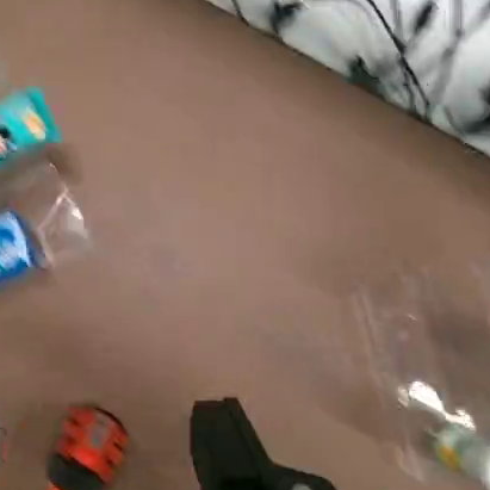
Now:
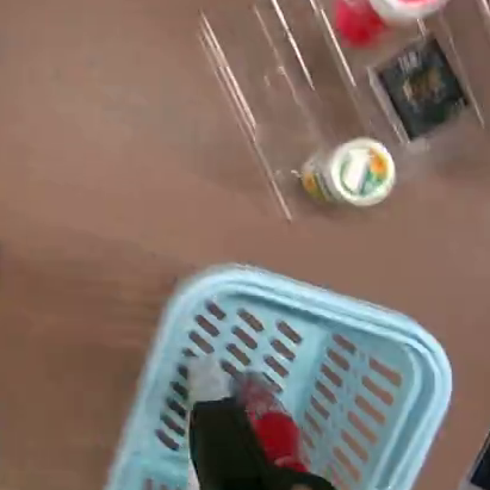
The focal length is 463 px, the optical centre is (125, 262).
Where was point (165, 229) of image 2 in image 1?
[292, 458]
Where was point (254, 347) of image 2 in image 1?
out of view
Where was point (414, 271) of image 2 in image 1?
out of view
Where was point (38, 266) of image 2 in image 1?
[164, 470]
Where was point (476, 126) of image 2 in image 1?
out of view
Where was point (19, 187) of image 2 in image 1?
[162, 392]
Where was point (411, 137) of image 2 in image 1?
out of view
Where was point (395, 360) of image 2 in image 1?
out of view
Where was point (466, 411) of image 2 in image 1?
out of view
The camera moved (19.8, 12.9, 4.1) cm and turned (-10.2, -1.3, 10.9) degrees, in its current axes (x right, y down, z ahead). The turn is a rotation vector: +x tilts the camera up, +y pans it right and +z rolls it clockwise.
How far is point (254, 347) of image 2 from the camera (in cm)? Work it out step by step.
In image 1: out of view, so can't triangulate
Depth ≈ 54.3 cm
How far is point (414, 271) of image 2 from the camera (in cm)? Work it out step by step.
In image 1: out of view, so can't triangulate
Depth ≈ 52.2 cm
